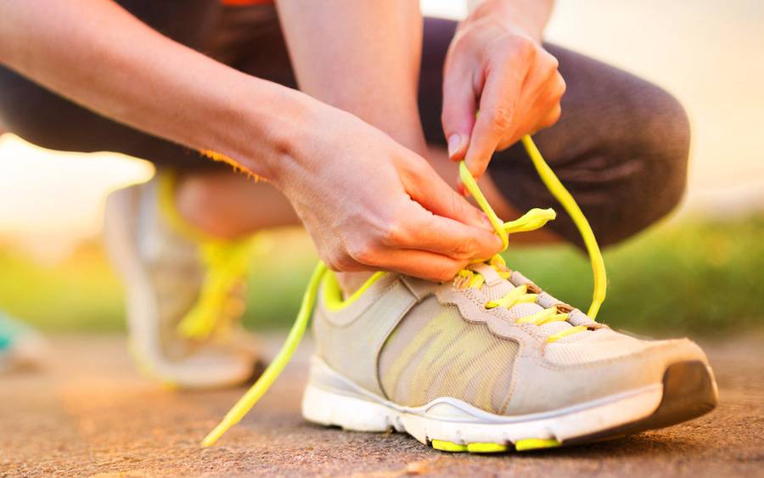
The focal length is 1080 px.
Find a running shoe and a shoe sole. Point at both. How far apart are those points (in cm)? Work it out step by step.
Running shoe: at (487, 357), depth ~ 59.1 cm
Shoe sole: at (526, 429), depth ~ 56.1 cm
Gap in the image plane ~ 3.8 cm
Depth gap = 59.1 - 56.1 = 3.0 cm
Total distance = sqrt(gap in the image plane**2 + depth gap**2) = sqrt(3.8**2 + 3.0**2) = 4.8 cm
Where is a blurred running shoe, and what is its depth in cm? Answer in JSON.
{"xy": [179, 290], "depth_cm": 101.1}
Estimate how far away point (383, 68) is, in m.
0.655
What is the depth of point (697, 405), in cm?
54.3
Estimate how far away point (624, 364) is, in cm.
54.5
